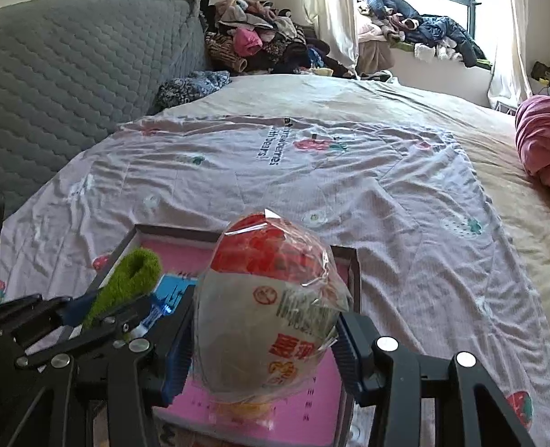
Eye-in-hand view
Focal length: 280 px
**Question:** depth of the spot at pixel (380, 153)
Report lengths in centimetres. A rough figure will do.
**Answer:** about 55 cm

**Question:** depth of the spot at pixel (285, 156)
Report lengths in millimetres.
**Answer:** about 542 mm

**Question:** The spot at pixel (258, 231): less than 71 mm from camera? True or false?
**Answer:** false

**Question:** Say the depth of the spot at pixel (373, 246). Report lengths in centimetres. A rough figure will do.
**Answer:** about 35 cm

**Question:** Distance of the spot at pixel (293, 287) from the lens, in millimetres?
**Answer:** about 80 mm

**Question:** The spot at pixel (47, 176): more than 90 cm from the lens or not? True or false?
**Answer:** false

